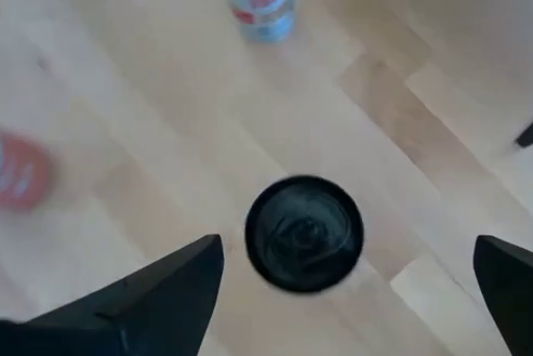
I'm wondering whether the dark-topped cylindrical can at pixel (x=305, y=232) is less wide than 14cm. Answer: yep
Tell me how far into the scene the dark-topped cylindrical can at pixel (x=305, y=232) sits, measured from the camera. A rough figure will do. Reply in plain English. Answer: In this image, the depth of the dark-topped cylindrical can at pixel (x=305, y=232) is roughly 32cm.
